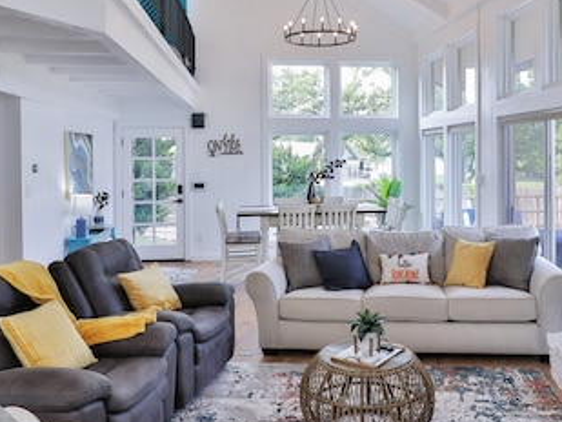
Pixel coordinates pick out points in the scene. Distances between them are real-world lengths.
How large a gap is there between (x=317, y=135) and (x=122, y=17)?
4895 millimetres

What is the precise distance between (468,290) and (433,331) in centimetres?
42

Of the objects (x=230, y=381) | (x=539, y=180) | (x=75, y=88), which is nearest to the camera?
(x=230, y=381)

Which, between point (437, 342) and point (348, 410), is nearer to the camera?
point (348, 410)

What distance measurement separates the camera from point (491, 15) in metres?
5.37

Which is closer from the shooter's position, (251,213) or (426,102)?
(251,213)

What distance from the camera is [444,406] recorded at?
3438 millimetres

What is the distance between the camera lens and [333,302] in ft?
14.1

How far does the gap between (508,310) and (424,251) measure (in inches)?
33.3

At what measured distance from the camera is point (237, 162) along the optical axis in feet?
27.4

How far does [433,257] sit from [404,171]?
3895 mm

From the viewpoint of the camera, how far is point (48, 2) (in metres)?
3.03

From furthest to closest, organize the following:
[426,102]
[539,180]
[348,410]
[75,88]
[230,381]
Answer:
[426,102], [75,88], [539,180], [230,381], [348,410]

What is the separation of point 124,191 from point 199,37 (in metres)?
2.49

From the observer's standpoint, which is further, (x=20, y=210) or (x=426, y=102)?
(x=426, y=102)

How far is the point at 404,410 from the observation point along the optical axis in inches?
115

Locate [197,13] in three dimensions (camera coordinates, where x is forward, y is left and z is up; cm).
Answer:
(820, 121, 289)

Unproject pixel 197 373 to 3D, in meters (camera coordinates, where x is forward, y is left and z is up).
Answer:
(3.67, 0.50, -0.98)

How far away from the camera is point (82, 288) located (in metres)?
3.50

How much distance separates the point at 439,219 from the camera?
783cm

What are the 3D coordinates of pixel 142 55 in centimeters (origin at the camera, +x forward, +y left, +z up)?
(440, 105, 120)

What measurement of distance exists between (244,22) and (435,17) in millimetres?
2852

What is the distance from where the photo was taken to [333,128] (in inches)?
327
